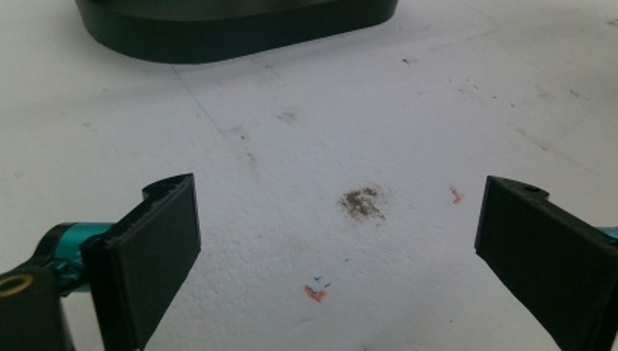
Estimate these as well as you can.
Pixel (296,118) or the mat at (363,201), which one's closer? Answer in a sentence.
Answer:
Comparing how far the mat at (363,201) and pixel (296,118) are from the camera, the nearer is the mat at (363,201).
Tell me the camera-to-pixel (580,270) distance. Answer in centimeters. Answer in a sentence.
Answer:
The estimated depth of pixel (580,270) from the camera is 6.3 centimeters.
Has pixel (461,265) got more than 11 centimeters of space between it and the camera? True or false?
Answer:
True
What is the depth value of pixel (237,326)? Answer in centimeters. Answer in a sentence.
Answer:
The estimated depth of pixel (237,326) from the camera is 12.5 centimeters.
